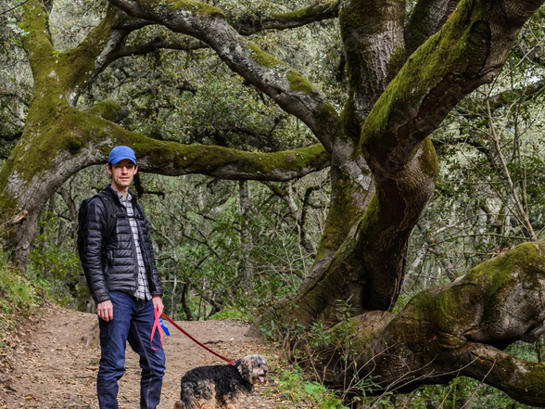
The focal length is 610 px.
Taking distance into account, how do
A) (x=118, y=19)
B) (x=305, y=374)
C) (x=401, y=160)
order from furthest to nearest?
(x=118, y=19)
(x=305, y=374)
(x=401, y=160)

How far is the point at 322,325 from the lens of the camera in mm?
7167

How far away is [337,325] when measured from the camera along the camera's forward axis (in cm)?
686

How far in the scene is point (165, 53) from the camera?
42.0 ft

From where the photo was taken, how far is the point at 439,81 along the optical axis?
14.0 feet

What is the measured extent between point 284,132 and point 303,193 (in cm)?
307

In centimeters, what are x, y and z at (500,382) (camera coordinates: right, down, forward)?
(212, 165, 565)

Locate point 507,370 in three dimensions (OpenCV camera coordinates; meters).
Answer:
(2.18, 1.53, 5.62)

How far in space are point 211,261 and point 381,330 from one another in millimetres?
9789

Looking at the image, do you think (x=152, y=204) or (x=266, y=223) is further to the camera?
(x=152, y=204)

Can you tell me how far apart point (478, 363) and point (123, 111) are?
8.12m

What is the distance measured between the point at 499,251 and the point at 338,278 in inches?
85.3

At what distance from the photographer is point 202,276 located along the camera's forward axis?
1638 centimetres

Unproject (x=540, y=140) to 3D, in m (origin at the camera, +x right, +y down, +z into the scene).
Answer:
(4.54, -1.08, 10.00)

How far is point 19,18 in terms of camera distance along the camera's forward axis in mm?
11073

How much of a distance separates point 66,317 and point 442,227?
577cm

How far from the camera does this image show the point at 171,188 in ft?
58.8

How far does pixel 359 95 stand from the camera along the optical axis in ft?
21.6

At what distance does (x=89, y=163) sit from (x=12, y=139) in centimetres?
451

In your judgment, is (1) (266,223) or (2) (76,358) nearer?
(2) (76,358)

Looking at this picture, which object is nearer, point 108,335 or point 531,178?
point 108,335

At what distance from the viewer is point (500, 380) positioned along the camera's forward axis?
5637 mm

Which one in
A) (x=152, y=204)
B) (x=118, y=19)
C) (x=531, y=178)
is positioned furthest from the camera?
(x=152, y=204)
